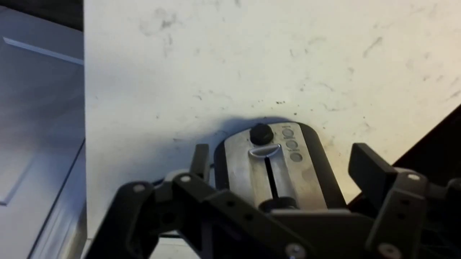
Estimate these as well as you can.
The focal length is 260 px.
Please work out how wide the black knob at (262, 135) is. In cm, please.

About 2.8 centimetres.

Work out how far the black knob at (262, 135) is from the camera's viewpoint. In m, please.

Roughly 0.329 metres from the viewpoint.

